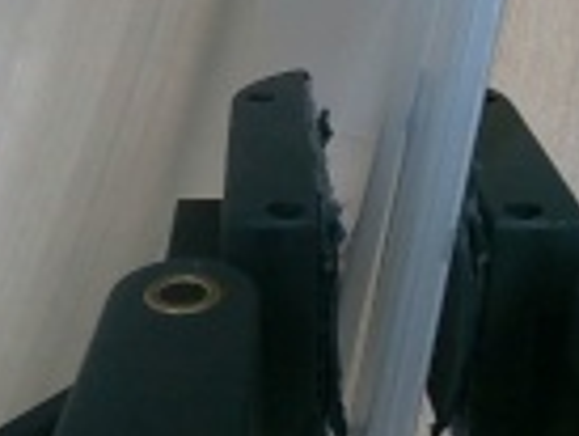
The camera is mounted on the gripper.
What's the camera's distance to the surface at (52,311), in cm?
Looks like 16.9 cm.
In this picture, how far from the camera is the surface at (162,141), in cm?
Maybe 17.5 cm.
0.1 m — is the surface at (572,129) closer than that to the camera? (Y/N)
N.
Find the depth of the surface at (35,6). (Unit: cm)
It's roughly 17.9 cm from the lens.
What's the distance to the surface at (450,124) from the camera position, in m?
The camera is 0.078 m from the surface at (450,124).
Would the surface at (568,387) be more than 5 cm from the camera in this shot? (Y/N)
Y.
